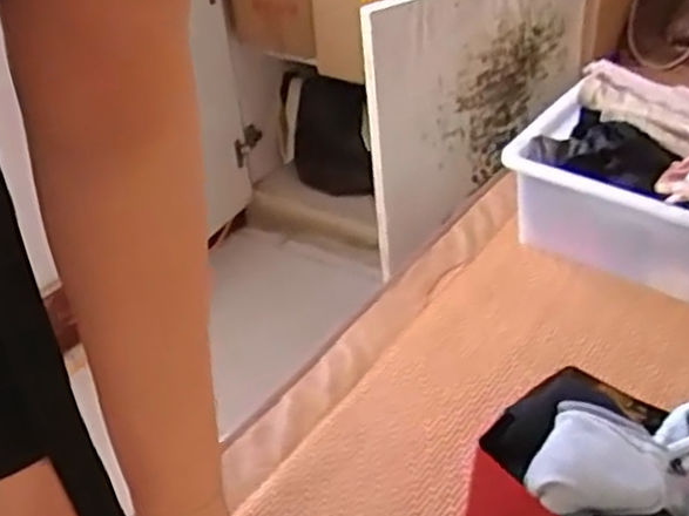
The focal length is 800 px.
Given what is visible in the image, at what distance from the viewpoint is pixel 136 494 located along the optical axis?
41.2 cm

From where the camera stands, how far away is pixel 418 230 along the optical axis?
122.1 cm

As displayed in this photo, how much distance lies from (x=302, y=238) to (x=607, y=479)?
129.6 cm

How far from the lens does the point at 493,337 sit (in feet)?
2.641

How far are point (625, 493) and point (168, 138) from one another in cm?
33.8

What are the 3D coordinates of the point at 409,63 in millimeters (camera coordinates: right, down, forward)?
(83, -245, 1084)

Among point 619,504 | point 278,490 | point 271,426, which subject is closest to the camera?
point 619,504

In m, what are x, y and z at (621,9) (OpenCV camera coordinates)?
(0.424, -0.373, 1.300)

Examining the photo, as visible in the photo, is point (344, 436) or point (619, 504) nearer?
point (619, 504)

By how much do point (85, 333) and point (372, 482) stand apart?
312mm

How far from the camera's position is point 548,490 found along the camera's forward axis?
1.667 feet

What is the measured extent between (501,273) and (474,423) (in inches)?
8.78

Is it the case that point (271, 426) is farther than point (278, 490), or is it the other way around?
point (271, 426)

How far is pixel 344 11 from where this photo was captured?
140.0 centimetres

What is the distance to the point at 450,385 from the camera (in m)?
0.746

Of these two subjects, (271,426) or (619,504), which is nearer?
(619,504)

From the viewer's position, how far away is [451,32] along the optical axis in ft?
3.579

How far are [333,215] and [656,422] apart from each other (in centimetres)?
118.0

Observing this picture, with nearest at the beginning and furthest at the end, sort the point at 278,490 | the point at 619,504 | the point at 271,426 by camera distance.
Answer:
1. the point at 619,504
2. the point at 278,490
3. the point at 271,426

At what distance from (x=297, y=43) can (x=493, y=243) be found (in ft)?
2.406

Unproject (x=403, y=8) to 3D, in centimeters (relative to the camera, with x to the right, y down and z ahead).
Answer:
(7.3, -30.6, 106.4)

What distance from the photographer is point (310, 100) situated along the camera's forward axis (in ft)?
5.664

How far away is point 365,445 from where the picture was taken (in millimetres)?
678
